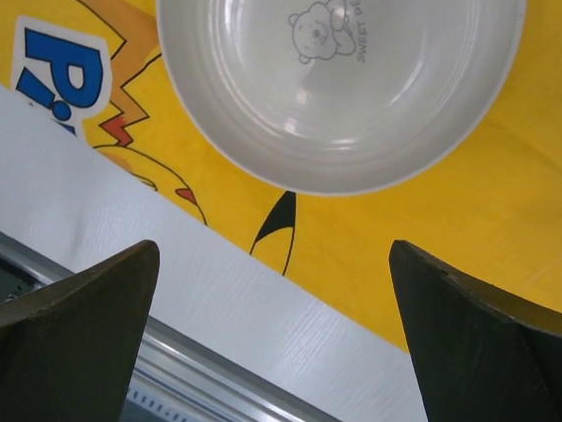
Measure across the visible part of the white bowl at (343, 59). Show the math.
Physical size ≈ 19.4 cm
Edge pixels: (169, 72), (507, 72)
Size in the image = 507 − 169 = 338 px
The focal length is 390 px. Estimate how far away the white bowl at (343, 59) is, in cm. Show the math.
Depth = focal length × physical size ÷ size in the image = 390 × 19.4 ÷ 338 = 22.4 cm
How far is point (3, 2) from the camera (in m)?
0.281
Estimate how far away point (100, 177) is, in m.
0.335
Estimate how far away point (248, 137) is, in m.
0.267
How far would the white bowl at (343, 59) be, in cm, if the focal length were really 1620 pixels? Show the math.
Depth = focal length × physical size ÷ size in the image = 1620 × 19.4 ÷ 338 = 93.0 cm
